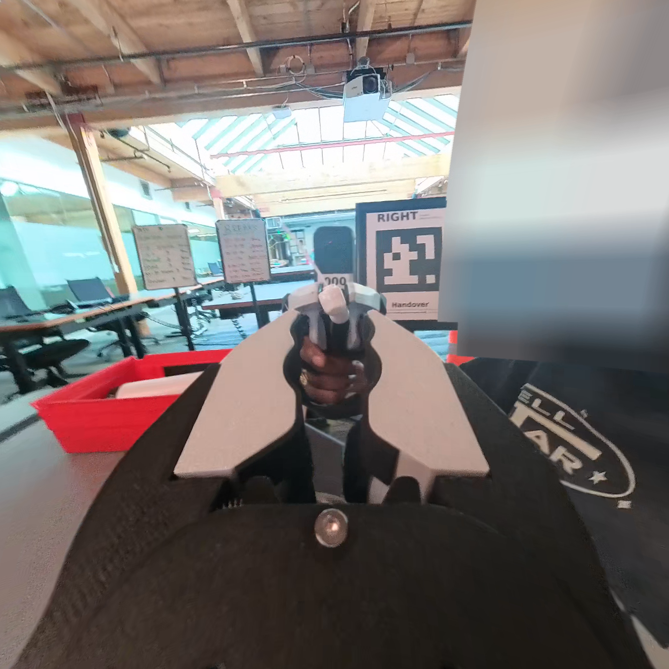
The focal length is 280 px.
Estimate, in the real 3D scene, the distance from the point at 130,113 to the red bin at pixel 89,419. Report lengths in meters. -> 4.865 m
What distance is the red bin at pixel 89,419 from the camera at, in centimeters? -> 43.9 cm
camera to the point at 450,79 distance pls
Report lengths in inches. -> 138.8 in
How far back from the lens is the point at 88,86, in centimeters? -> 352.2 cm
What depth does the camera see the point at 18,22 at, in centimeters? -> 275.6 cm
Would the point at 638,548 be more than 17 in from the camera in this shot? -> no
